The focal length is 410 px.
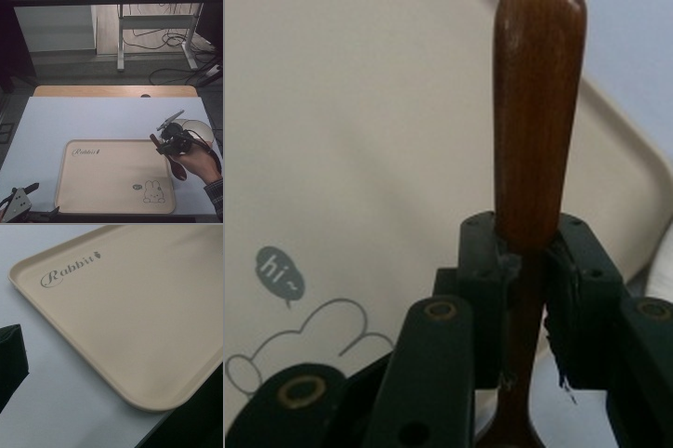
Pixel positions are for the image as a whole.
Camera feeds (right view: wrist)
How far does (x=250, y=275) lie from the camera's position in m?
0.215

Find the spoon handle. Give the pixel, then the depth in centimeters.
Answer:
(537, 112), 7.6 centimeters

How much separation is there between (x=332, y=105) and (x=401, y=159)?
0.159ft

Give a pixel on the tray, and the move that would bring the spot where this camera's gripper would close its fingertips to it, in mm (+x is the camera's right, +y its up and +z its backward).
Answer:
(277, 140), offset (-109, 50, -111)

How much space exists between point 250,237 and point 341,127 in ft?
0.241

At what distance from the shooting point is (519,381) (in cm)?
11.0

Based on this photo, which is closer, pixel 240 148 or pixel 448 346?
pixel 448 346

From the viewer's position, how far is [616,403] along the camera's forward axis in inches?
2.87

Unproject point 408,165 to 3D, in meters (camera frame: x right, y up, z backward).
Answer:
(-0.020, 0.031, -0.213)

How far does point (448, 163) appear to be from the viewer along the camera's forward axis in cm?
21.1

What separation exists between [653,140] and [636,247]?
58 millimetres

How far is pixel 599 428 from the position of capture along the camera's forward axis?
0.188 metres

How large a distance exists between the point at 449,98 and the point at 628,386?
0.179 m

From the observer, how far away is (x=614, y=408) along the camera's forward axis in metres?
0.074

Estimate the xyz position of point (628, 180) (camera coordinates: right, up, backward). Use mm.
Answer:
(92, 22, -199)

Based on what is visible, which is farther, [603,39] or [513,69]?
[603,39]

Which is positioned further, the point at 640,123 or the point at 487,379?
the point at 640,123

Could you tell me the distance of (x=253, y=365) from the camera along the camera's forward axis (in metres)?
0.208

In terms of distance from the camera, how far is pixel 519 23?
70 millimetres
